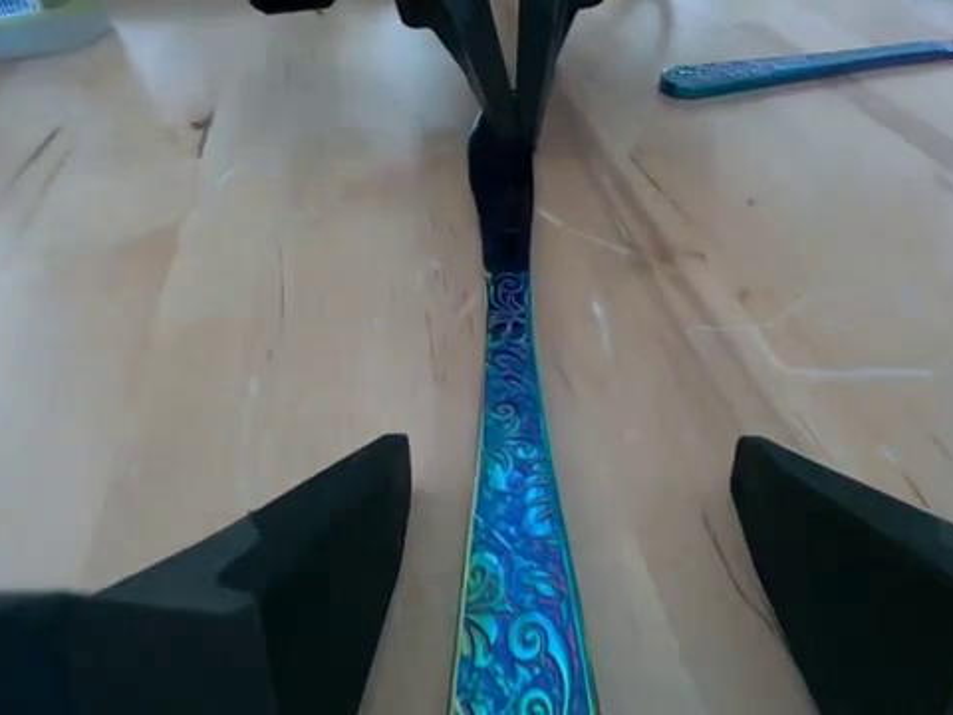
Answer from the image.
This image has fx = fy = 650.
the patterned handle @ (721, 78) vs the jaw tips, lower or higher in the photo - higher
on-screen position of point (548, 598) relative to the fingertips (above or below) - below
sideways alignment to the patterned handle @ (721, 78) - right: 6.3 cm
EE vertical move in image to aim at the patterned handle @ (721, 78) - up
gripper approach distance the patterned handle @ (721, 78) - 15.6 cm
